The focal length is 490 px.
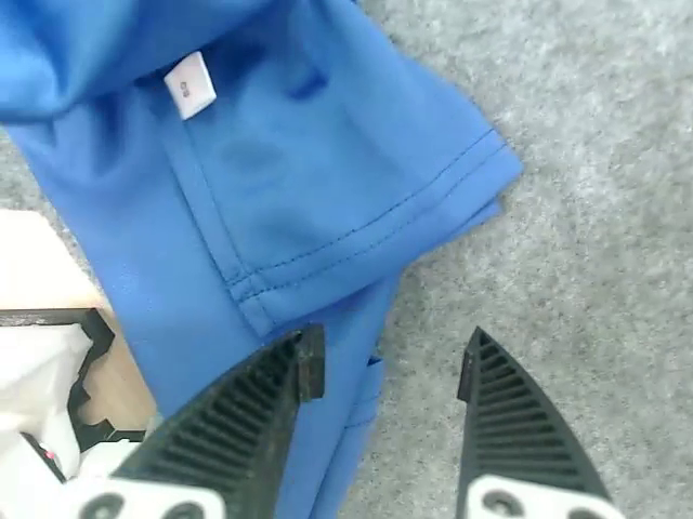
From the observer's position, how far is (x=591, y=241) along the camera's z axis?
6.86 inches

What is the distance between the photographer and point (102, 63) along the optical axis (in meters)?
0.108

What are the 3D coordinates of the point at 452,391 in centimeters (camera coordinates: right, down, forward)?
(3.6, 5.1, 18.7)

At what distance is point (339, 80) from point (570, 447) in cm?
11.1

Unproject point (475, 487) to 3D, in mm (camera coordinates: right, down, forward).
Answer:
(18, 34, 74)

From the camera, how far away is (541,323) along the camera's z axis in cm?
18.0

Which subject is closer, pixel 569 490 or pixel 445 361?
pixel 569 490

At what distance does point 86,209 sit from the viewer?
15.7cm

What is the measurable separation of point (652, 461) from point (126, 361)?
0.681ft

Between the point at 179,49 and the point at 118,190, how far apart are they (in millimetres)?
50

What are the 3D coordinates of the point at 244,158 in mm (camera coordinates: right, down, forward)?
(-34, -30, 146)

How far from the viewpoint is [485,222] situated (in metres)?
0.174

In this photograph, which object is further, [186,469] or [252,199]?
[252,199]

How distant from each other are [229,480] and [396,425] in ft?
0.384

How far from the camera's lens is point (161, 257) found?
0.501 feet

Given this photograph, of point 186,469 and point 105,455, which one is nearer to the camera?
point 186,469

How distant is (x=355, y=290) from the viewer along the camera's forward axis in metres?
0.147

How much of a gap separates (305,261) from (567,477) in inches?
3.50

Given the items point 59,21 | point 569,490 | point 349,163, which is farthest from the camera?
point 349,163

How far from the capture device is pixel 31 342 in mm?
162

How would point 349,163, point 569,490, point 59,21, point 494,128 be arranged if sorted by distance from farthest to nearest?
point 494,128 > point 349,163 > point 59,21 > point 569,490

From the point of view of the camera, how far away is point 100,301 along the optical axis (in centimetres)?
18.4

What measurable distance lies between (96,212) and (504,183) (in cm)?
12.8
